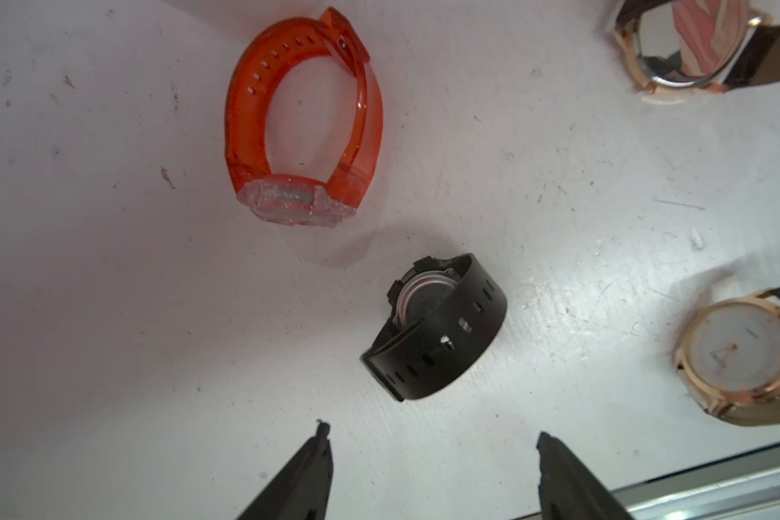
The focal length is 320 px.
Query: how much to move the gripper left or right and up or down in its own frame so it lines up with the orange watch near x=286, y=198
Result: 55 millimetres to the left, then 59 millimetres up.
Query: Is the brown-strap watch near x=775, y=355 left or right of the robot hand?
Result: Right.
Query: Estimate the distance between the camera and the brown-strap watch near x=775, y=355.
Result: Approximately 112 millimetres.
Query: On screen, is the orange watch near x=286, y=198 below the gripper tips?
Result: No.
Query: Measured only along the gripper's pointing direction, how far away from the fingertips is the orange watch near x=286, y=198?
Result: Approximately 58 millimetres.
